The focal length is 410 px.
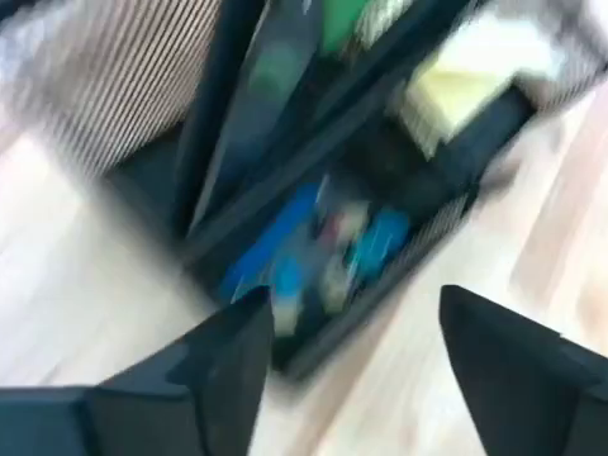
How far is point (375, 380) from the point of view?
0.582 feet

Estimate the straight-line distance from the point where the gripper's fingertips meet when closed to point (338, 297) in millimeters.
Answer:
64

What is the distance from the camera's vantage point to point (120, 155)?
16.8 cm

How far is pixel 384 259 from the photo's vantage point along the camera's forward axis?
0.180 metres

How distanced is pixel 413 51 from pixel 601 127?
0.211 m

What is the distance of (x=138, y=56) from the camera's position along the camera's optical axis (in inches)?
7.01

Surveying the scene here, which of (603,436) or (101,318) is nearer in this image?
(603,436)

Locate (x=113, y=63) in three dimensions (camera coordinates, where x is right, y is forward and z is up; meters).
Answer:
(-0.080, 0.174, 0.069)

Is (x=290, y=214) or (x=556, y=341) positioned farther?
(x=290, y=214)

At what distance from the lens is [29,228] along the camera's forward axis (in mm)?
154

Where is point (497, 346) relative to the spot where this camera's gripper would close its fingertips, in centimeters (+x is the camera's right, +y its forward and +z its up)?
(2.2, -3.3, -0.3)

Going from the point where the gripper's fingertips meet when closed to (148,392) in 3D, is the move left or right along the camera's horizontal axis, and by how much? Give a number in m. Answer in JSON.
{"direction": "left", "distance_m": 0.036}

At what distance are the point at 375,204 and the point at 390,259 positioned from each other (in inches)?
1.01

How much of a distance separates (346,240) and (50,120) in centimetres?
12.8

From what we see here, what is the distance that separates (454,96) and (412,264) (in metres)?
0.079

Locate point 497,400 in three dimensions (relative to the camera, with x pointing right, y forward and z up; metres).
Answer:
(0.037, 0.076, -0.033)

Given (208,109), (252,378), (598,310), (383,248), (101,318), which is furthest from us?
(598,310)

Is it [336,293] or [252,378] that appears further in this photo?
[336,293]

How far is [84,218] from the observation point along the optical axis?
16.0cm

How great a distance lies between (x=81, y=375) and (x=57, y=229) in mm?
54

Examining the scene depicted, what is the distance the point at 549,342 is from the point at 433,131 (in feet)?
0.450

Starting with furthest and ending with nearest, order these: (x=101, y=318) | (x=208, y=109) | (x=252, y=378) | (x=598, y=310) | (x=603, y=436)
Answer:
(x=598, y=310), (x=101, y=318), (x=208, y=109), (x=252, y=378), (x=603, y=436)

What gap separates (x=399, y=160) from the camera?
18.8 centimetres

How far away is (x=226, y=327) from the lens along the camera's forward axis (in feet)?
0.261

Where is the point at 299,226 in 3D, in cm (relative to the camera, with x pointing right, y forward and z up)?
(-0.2, 17.3, 0.1)

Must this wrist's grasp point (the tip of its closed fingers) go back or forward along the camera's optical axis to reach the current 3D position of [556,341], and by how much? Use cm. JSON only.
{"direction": "back", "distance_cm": 3.8}

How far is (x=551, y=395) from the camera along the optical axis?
0.061 metres
